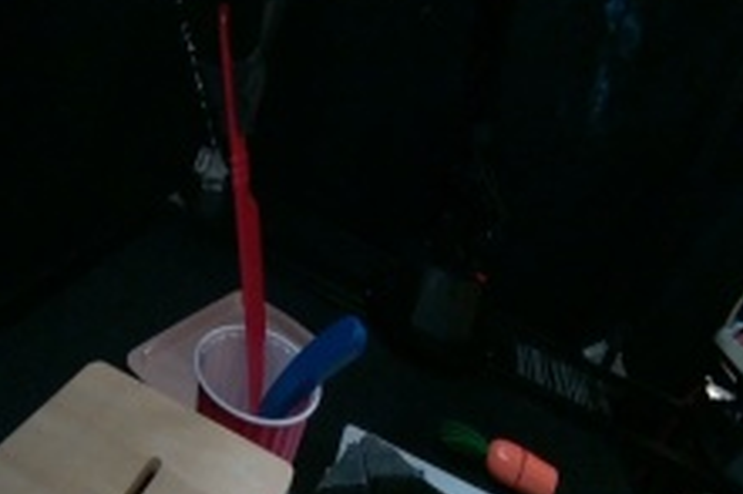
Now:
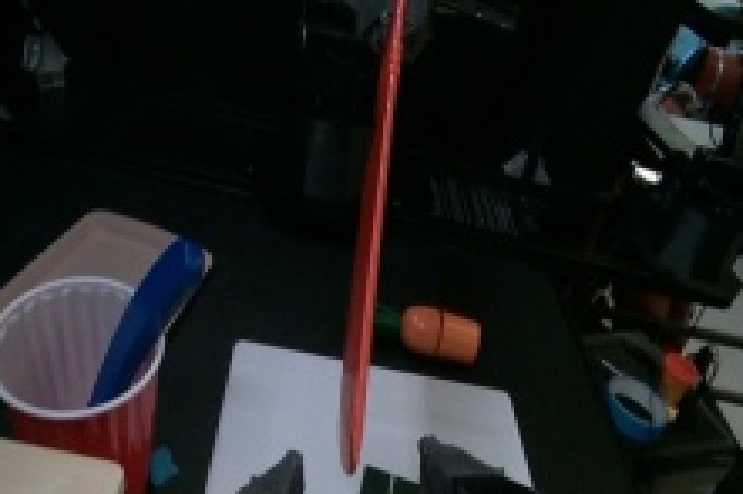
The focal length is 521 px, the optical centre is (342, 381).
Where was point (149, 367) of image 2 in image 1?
[306, 408]
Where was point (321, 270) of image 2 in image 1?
[418, 390]
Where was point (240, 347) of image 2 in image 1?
[349, 429]
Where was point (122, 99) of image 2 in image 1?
[264, 211]
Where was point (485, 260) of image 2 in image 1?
[564, 423]
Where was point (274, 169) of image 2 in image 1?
[387, 297]
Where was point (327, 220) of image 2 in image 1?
[428, 350]
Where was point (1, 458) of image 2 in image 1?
[210, 431]
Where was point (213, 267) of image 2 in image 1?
hidden
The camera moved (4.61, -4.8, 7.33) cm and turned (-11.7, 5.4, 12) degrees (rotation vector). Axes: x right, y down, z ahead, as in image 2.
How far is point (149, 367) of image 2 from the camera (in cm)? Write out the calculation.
Match in image 1: (306, 408)
Lens distortion: small
With the camera's turn undone = (306, 408) rotated by (11.7, -5.4, -12) degrees = (251, 314)
Shift in x = 251 - 149 = 102 px
Pixels from centre = 251 - 342 = -91 px
Depth = (focal length × move right - pixels from centre × move ahead) / shift = (521 × 4.61 - (-91) × 7.33) / 102 = (2401.81 - (-667.03)) / 102 = 3068.84 / 102 = 30.1 cm
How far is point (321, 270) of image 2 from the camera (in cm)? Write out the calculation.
Match in image 1: (418, 390)
Lens distortion: small, but non-square pixels can throw off triangulation
Estimated depth ≈ 60.3 cm
